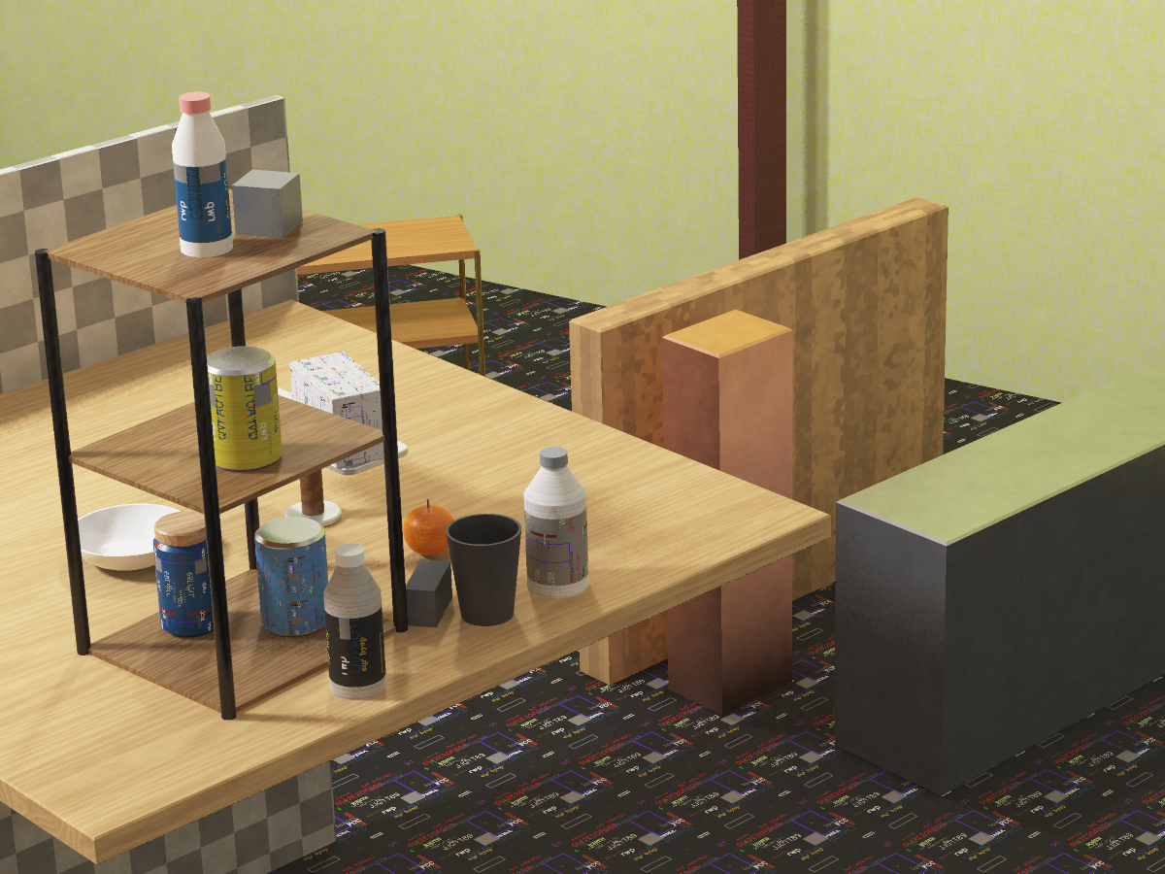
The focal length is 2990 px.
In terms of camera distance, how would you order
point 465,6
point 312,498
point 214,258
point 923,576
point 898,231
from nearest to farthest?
1. point 214,258
2. point 312,498
3. point 923,576
4. point 898,231
5. point 465,6

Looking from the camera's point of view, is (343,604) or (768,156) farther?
(768,156)

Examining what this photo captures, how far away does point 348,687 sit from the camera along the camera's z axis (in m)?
3.03

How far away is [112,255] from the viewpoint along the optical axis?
9.701 feet

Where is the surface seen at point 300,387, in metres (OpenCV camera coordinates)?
(-0.316, -0.055, 3.347)

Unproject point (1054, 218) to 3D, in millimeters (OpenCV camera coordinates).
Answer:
(915, -424, 5789)

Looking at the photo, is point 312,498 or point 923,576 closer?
point 312,498

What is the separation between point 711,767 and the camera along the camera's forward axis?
4.63 meters

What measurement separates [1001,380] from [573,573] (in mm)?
2891

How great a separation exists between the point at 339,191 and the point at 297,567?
375.5 cm

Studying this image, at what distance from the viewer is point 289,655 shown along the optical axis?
311.8cm

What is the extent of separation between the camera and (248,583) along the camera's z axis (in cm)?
328.0

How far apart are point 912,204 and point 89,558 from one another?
7.264ft

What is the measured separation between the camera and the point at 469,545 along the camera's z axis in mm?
3134

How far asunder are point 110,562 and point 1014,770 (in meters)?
1.80

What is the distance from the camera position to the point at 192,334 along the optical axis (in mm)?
2842

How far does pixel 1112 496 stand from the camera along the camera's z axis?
461.6 cm
